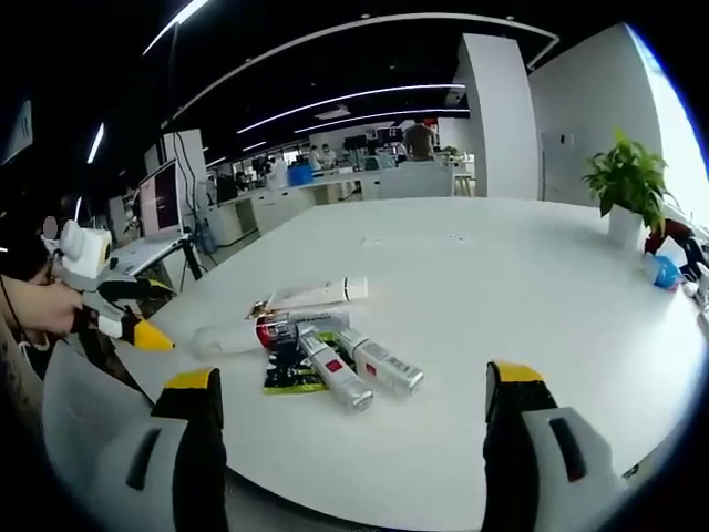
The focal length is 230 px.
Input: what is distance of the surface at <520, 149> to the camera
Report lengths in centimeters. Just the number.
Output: 187.4
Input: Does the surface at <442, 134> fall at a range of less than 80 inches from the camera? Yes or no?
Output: no
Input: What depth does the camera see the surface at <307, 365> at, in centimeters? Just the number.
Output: 27.0
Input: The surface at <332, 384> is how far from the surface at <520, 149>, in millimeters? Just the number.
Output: 2896
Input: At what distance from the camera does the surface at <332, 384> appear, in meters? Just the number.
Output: 0.216
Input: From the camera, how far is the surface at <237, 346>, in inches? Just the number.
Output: 11.6
